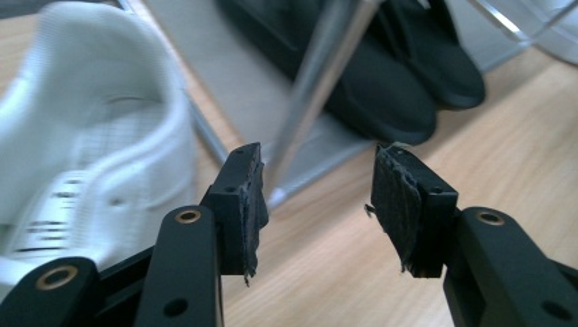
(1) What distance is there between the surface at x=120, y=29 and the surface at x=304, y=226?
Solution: 16.6 centimetres.
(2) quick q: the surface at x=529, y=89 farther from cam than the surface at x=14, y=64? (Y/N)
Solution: Y.
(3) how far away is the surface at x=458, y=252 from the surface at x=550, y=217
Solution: 31.0 centimetres.
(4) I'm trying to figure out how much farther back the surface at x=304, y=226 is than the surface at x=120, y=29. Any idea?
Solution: 7.4 centimetres.
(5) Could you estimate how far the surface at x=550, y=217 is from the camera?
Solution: 29.1 centimetres.
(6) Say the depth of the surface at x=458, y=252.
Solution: 7.2 centimetres.
